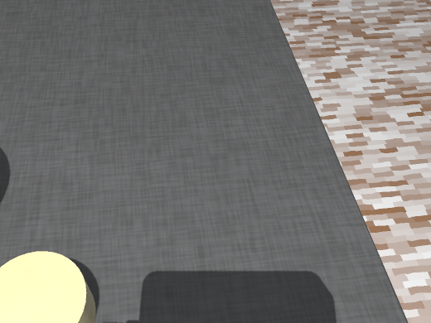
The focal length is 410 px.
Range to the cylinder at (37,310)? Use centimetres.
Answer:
about 16.7cm
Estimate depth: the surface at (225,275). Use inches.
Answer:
about 8.3in
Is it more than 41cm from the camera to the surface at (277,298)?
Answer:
no
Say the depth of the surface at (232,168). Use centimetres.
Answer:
about 25.4cm
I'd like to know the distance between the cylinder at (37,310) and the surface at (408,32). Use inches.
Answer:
about 68.3in
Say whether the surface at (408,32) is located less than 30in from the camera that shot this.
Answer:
no
